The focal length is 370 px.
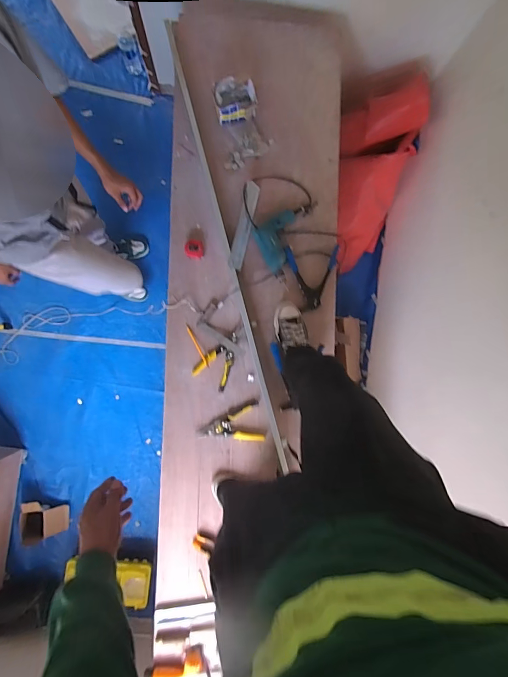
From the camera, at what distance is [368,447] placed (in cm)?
67.8

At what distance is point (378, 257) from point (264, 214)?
0.894 m

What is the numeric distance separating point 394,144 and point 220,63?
0.807 m

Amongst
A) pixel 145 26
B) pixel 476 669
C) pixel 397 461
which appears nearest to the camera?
pixel 476 669

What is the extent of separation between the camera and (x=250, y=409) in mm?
1288

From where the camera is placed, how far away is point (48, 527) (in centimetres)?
182.3

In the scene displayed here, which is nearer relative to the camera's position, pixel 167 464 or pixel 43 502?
pixel 167 464

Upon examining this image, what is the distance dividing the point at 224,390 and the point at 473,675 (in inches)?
41.80

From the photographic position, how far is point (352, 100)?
147.1cm

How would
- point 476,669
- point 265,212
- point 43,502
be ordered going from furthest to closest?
point 43,502 → point 265,212 → point 476,669

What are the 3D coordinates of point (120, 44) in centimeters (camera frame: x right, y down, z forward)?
(-62.2, -136.9, 170.2)

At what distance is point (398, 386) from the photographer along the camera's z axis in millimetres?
1782

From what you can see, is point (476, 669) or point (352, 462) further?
point (352, 462)

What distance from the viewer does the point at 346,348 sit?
1.799 meters

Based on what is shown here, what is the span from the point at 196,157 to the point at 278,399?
87.0 centimetres

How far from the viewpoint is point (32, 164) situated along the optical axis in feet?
2.789

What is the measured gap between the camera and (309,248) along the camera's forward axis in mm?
1289

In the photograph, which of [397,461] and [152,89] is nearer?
[397,461]

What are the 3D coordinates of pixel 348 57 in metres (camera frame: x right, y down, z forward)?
(0.356, -1.063, 1.382)

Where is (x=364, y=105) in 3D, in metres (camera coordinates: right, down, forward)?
(0.449, -0.946, 1.485)

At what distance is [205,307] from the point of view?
1266mm

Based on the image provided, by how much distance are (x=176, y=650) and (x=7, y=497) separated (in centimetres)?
102.3

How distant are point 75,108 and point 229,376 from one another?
5.184 ft
